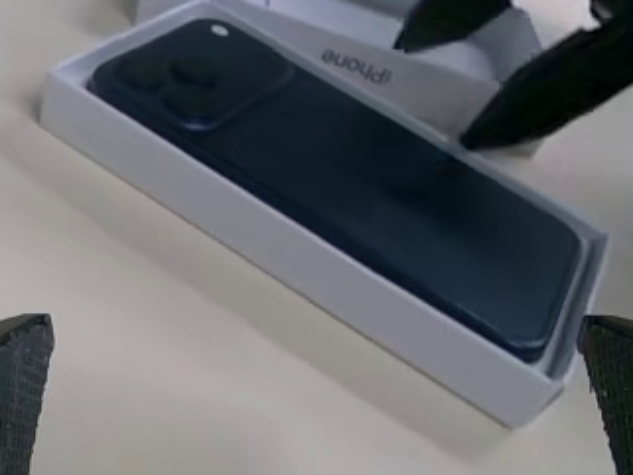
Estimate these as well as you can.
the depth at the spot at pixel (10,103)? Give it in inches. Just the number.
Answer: 9
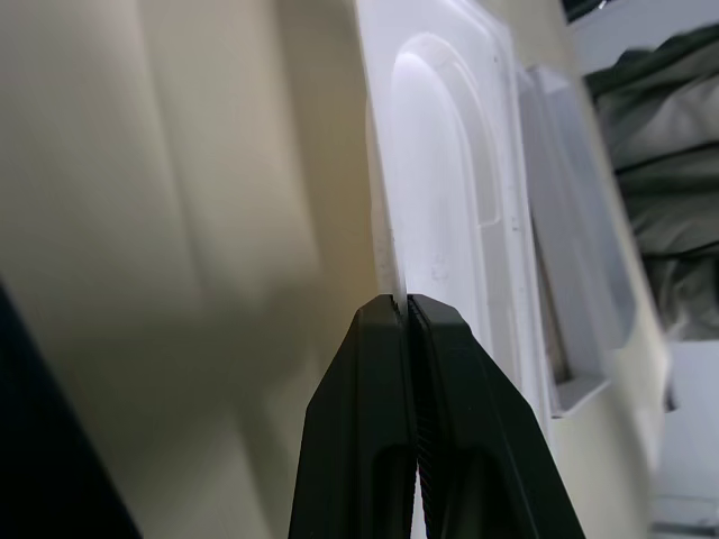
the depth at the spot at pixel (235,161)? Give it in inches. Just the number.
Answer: 4
